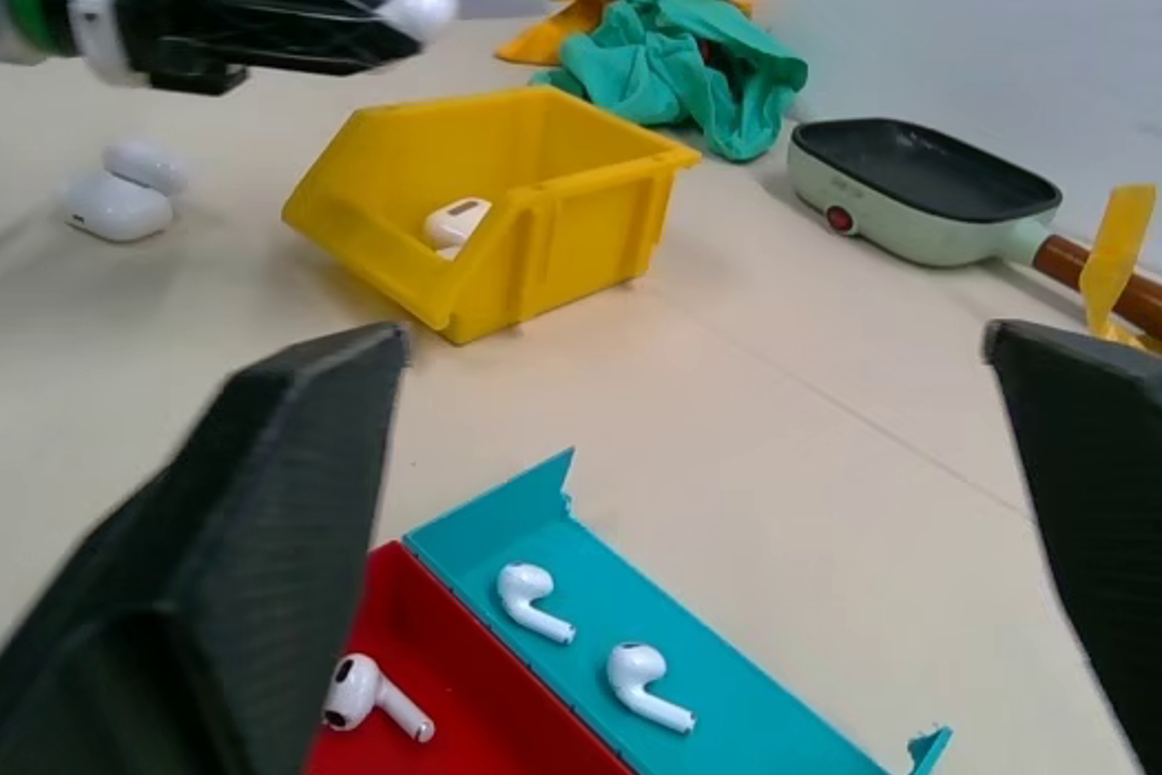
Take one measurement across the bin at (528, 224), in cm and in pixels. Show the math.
Physical size ≈ 18.1 cm
Edge pixels: (338, 135), (639, 276)
Size in the image = √((639 − 338)² + (276 − 135)²) = 332 px
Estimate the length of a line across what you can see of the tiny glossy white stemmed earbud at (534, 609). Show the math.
Physical size ≈ 2.6 cm
Edge pixels: (514, 563), (547, 636)
Size in the image = √((547 − 514)² + (636 − 563)²) = 80 px
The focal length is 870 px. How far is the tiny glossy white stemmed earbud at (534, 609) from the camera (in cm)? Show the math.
Distance = focal length × physical size ÷ size in the image = 870 × 2.6 ÷ 80 = 28.3 cm
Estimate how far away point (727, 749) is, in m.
0.26
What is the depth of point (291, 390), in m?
0.07
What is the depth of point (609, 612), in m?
0.30
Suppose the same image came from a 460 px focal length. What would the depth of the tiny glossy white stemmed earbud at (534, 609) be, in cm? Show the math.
Distance = focal length × physical size ÷ size in the image = 460 × 2.6 ÷ 80 = 14.9 cm
